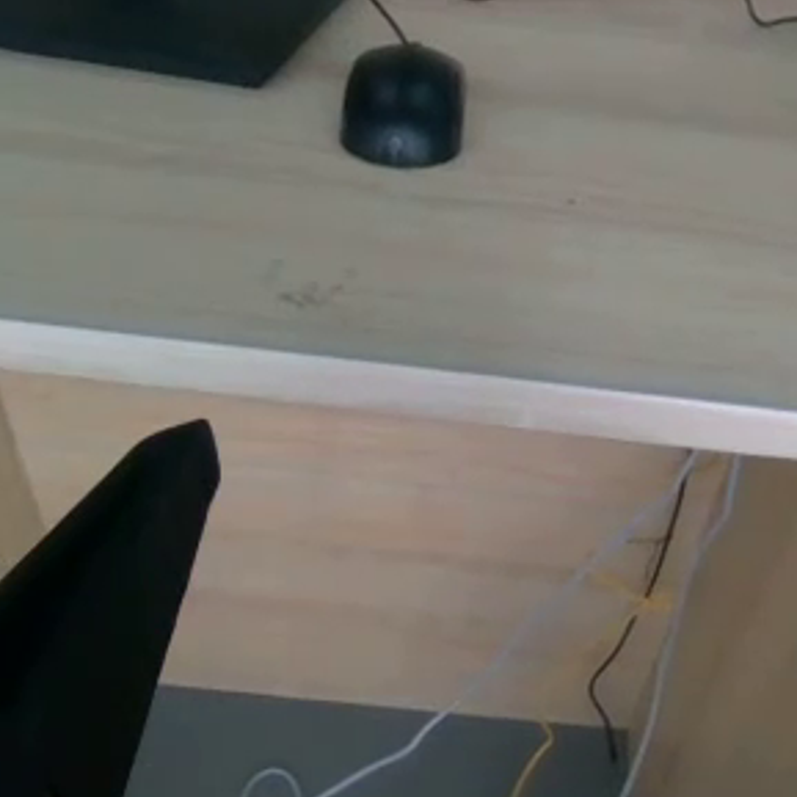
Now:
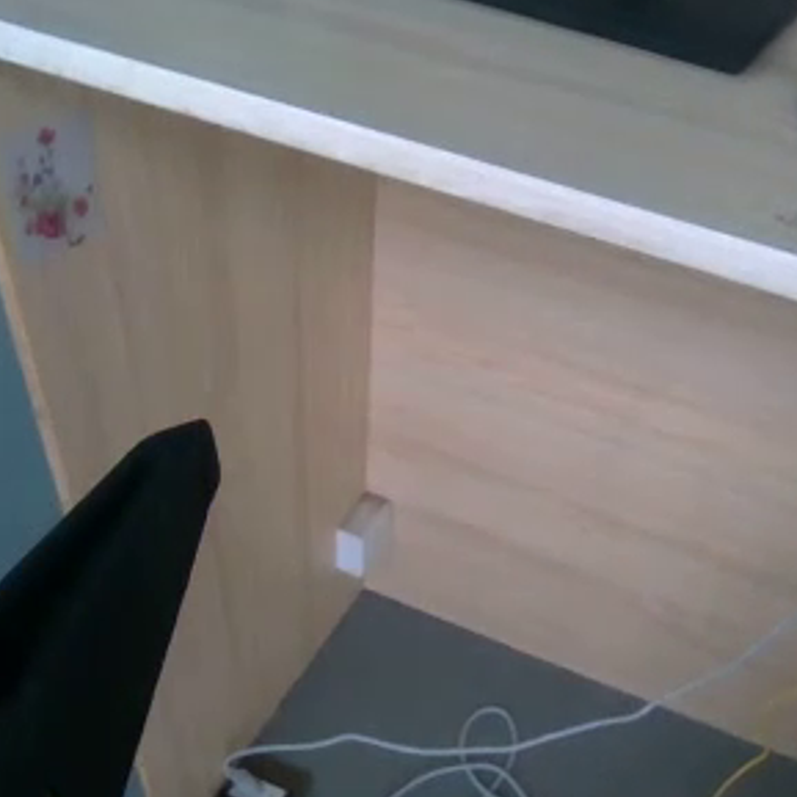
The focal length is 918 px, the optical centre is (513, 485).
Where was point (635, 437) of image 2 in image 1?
[335, 460]
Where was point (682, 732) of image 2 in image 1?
[470, 733]
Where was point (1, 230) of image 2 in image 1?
out of view
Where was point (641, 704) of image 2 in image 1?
[425, 718]
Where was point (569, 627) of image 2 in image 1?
[330, 661]
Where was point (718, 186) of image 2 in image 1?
[164, 269]
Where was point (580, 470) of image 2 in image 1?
[289, 505]
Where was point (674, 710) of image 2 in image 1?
[459, 713]
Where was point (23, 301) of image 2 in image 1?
out of view
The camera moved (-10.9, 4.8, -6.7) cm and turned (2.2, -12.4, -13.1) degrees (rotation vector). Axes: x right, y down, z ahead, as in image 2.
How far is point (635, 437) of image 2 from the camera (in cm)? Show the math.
Same point in image 1: (335, 460)
Lens distortion: small
With the camera's turn undone = (335, 460) rotated by (-2.2, 12.4, 13.1) degrees = (540, 479)
Parallax in x = 540 − 635 = -95 px
Pixels from centre = 540 − 513 = 27 px
Depth = (focal length × move right − pixels from centre × move ahead) ÷ parallax = (918 × (-10.9) − 27 × (-6.7)) ÷ (-95) = (-10006.2 − (-180.9)) ÷ (-95) = -9825.3 ÷ (-95) = 103.4 cm
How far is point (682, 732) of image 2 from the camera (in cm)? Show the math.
Same point in image 1: (470, 733)
Lens distortion: small
With the camera's turn undone = (470, 733) rotated by (-2.2, 12.4, 13.1) degrees = (608, 779)
Parallax in x = 608 − 682 = -74 px
Pixels from centre = 608 − 513 = 95 px
Depth = (focal length × move right − pixels from centre × move ahead) ÷ parallax = (918 × (-10.9) − 95 × (-6.7)) ÷ (-74) = (-10006.2 − (-636.5)) ÷ (-74) = -9369.7 ÷ (-74) = 126.6 cm
